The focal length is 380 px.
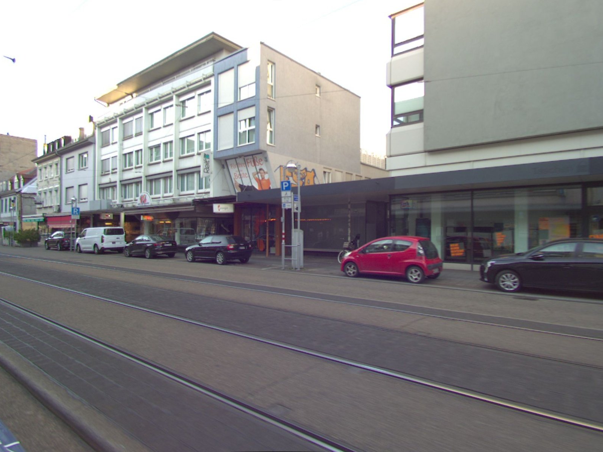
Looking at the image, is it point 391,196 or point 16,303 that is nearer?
point 16,303

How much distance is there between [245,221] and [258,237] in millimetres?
1651

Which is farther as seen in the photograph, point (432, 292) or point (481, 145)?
point (481, 145)

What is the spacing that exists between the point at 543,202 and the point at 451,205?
3761 millimetres

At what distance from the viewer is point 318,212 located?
22.8 meters

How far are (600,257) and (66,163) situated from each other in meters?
46.8

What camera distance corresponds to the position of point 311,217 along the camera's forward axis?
75.6 ft

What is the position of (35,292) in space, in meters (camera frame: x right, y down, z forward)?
(-6.17, 1.51, 8.35)

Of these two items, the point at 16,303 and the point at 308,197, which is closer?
the point at 16,303

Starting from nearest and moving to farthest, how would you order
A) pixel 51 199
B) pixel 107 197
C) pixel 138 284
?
pixel 138 284
pixel 107 197
pixel 51 199

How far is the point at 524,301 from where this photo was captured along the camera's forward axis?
29.6 ft

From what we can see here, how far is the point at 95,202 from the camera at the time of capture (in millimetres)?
34723

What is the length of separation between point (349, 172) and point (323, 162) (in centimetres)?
354

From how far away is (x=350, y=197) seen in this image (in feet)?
61.4

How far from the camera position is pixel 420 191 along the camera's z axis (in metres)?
16.1

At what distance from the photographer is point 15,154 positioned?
69321 millimetres

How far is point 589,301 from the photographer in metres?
9.32

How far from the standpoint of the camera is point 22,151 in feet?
231

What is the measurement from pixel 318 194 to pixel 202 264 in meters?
6.78

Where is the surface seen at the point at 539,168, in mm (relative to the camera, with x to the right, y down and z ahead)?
(7463, -1765, 12278)

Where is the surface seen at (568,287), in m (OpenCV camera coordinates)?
(6.63, 1.49, 9.79)

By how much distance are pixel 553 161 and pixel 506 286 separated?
235 inches

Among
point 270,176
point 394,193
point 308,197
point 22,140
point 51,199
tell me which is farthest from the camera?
point 22,140
